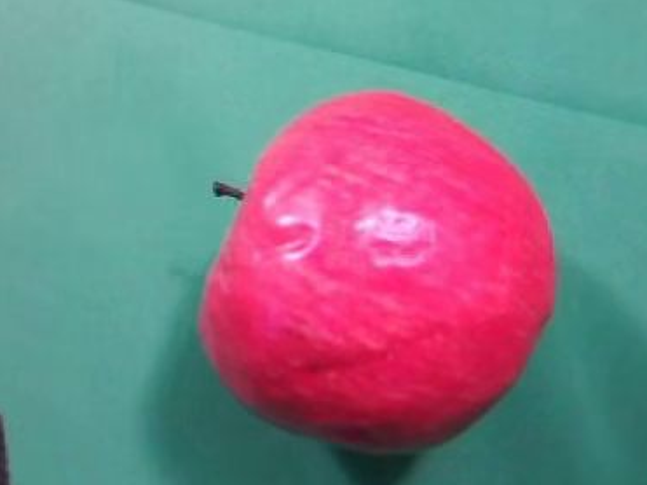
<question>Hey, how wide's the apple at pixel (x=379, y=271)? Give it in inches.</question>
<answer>About 2.5 in.</answer>
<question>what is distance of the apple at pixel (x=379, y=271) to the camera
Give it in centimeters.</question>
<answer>Looks like 15.5 cm.</answer>
